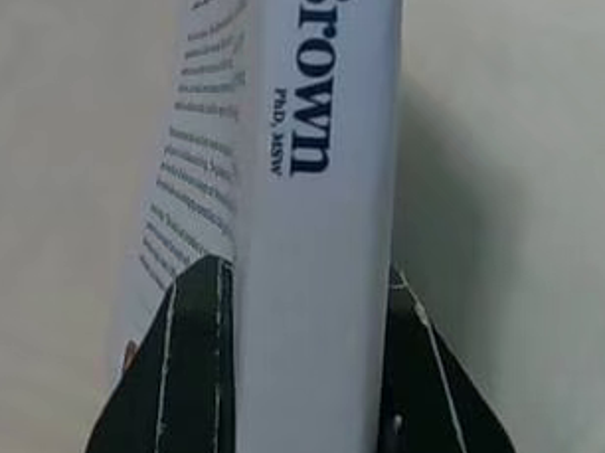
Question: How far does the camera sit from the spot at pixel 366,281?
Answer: Around 6.8 cm

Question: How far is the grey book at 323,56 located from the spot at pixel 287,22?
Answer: Around 0.4 cm

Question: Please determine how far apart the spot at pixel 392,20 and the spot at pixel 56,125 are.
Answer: Around 31.6 cm

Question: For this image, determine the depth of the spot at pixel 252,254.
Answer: Around 6.8 cm

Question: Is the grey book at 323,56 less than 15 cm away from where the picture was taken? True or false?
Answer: True

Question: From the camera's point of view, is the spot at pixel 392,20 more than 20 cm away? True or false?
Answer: False

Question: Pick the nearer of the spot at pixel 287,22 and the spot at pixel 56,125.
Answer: The spot at pixel 287,22

